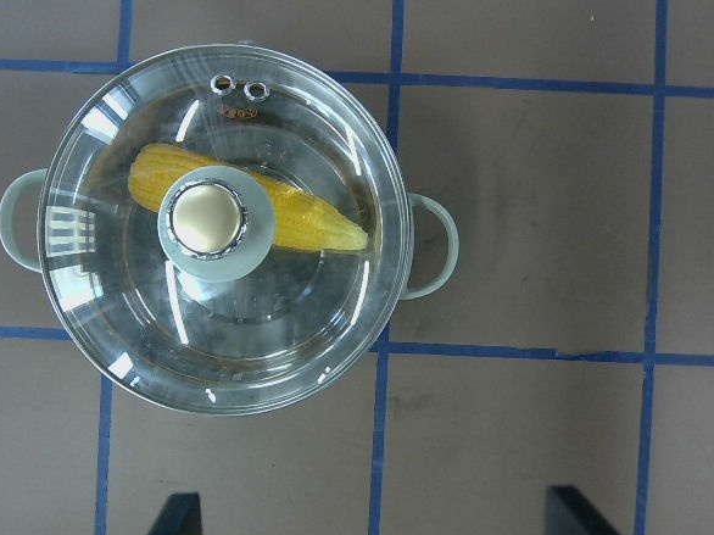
Moving forward 90 millimetres along where it's aimed, does the hand stay short of the lid? (yes/no)
Answer: Yes
Would the hand remain short of the corn following a 110 millimetres forward move along its axis? (yes/no)
Answer: Yes
Work out how far left or right the lid is from the claw.
Answer: 68 millimetres to the left
In image space from the wrist cam, does the gripper go up or down toward the lid?
Answer: Up
Could you tell me the side and height adjustment to line the gripper up with the corn?
Answer: 26 millimetres to the left and 84 millimetres up
